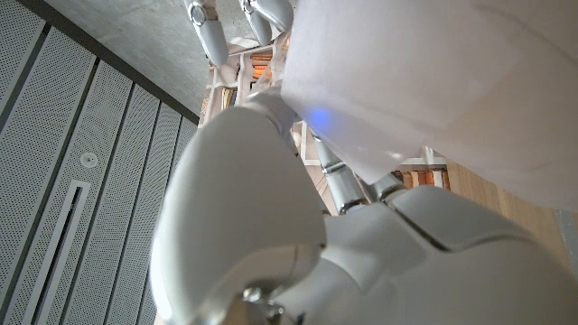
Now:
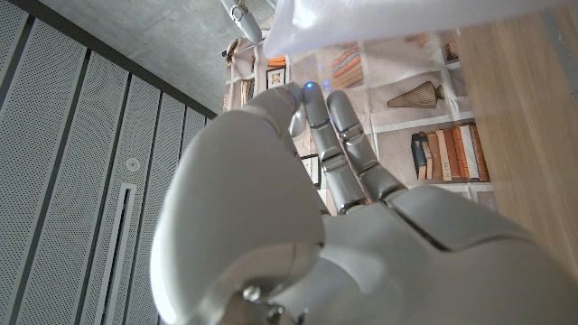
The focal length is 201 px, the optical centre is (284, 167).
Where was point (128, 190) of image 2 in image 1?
[80, 188]
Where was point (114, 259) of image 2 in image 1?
[51, 268]
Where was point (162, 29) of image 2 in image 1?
[140, 17]
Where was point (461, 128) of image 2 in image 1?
[434, 173]
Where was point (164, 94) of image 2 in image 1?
[137, 85]
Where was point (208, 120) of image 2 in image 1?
[184, 119]
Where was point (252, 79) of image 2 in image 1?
[235, 88]
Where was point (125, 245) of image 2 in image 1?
[67, 252]
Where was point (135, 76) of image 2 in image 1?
[103, 62]
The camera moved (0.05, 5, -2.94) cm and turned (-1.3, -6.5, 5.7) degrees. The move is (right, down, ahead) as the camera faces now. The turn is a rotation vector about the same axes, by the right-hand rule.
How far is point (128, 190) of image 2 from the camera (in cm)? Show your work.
In image 1: (80, 188)
Lens distortion: small
Without the rotation = (80, 188) rotated by (1.3, 6.5, -5.7) degrees = (125, 199)
Disparity in y = 199 - 190 = 9 px, too small to triangulate
Depth by eye: about 114.7 cm
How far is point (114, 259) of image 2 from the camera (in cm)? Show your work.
In image 1: (51, 268)
Lens distortion: small, but non-square pixels can throw off triangulation
Depth by eye: about 104.8 cm
